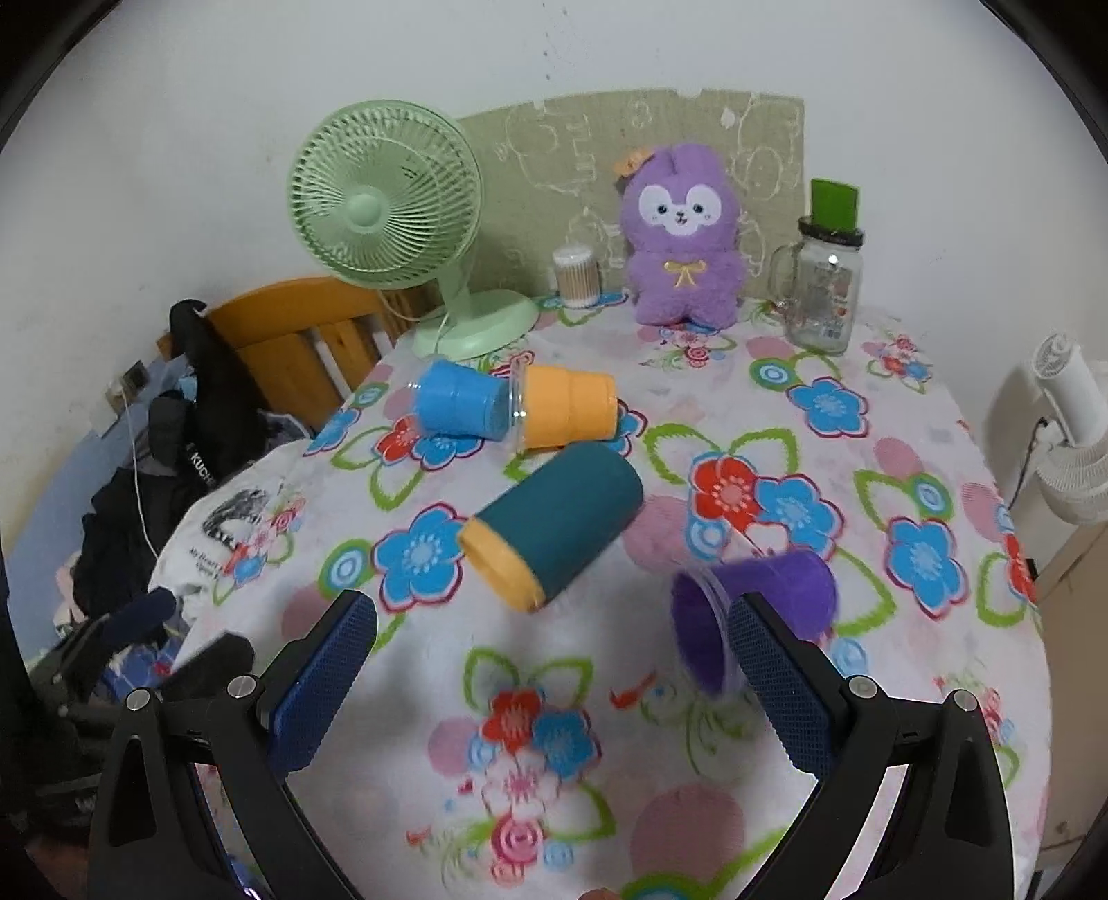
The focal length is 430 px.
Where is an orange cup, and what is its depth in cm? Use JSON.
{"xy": [559, 408], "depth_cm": 31.0}
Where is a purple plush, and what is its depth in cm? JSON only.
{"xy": [678, 220], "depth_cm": 38.4}
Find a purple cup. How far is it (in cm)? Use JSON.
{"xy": [798, 582], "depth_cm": 17.5}
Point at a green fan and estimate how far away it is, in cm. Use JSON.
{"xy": [386, 192], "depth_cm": 31.1}
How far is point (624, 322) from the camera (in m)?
0.49
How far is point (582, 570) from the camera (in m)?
0.27
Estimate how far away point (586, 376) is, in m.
0.32
